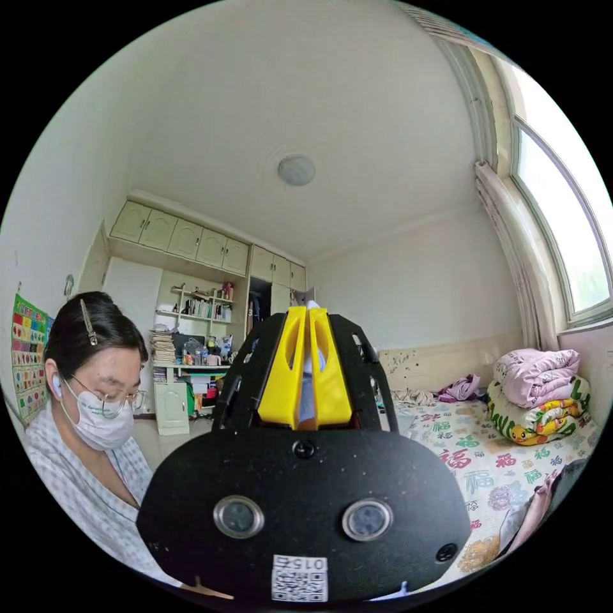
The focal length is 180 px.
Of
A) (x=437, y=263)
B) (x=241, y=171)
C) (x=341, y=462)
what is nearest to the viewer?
(x=341, y=462)

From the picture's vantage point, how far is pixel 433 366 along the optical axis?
229.1 cm

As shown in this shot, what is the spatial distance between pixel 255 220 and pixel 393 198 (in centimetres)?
230.3

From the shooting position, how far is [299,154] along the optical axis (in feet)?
5.44

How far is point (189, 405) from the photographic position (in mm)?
2419

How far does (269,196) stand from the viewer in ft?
7.59

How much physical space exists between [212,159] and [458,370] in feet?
14.27

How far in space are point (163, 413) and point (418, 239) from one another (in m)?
5.12

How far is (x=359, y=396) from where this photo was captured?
0.210 ft

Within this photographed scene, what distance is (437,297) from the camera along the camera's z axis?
2502 mm

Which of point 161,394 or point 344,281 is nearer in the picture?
point 161,394

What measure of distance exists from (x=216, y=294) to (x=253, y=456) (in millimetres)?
3756

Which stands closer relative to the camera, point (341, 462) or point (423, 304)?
point (341, 462)

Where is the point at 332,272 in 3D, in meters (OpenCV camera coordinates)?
(0.636, -0.846, 3.929)

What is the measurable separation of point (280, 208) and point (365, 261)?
192.7 cm

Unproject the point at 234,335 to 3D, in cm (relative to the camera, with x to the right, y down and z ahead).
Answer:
(-137.0, 47.3, 335.1)

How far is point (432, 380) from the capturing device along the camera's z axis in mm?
2219

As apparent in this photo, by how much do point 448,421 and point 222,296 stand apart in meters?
4.03

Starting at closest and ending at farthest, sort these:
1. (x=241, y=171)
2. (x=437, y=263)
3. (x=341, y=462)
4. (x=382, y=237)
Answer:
(x=341, y=462) < (x=241, y=171) < (x=437, y=263) < (x=382, y=237)

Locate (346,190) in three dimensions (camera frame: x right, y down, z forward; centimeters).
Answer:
(61.3, -175.5, 226.4)

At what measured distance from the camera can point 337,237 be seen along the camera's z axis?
343.2cm

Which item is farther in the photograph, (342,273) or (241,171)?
(342,273)

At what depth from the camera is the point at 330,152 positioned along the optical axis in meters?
1.67
